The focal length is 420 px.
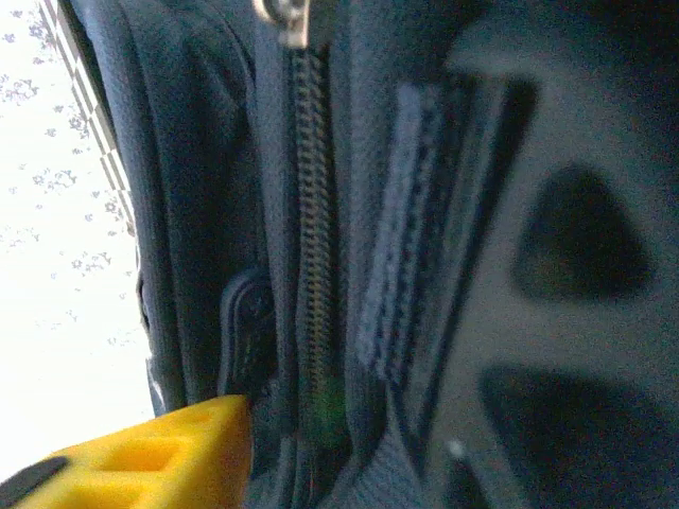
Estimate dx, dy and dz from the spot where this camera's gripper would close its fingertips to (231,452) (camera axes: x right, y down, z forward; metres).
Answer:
(-0.020, -0.001, -0.021)

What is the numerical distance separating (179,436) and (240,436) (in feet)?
0.037

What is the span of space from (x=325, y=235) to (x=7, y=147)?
602 mm

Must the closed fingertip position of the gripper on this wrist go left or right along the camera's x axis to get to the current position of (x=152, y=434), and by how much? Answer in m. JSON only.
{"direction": "left", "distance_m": 0.034}

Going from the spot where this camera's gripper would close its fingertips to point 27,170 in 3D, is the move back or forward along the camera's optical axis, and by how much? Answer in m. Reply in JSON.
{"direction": "forward", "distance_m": 0.423}

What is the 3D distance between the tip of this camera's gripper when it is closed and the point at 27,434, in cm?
62.1

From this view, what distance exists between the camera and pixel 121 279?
0.576 m

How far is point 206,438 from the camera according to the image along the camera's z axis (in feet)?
0.228

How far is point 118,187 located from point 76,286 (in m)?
0.185

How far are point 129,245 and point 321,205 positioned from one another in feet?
1.900

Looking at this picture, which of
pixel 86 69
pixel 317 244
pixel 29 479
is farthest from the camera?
pixel 86 69

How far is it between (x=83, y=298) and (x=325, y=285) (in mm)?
582

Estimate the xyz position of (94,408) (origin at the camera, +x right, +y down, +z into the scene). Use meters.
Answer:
(-0.338, 0.211, 0.563)

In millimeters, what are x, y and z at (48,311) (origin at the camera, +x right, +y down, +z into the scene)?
(-380, 73, 532)

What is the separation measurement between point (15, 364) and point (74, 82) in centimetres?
35.7

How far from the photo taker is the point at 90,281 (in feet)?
1.825

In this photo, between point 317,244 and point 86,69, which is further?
point 86,69

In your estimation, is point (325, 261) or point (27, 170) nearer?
point (325, 261)

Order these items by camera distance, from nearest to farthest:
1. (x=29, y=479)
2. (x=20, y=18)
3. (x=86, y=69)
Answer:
(x=29, y=479) < (x=86, y=69) < (x=20, y=18)

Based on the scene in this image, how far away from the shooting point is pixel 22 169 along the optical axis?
51.4cm

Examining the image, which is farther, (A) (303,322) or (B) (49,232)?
(B) (49,232)

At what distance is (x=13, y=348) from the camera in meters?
0.514

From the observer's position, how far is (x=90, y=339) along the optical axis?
0.558 metres

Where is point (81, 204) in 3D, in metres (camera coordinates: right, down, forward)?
(-0.346, -0.068, 0.548)

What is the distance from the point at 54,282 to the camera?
535 mm

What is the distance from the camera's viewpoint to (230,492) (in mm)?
71

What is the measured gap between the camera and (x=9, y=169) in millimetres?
507
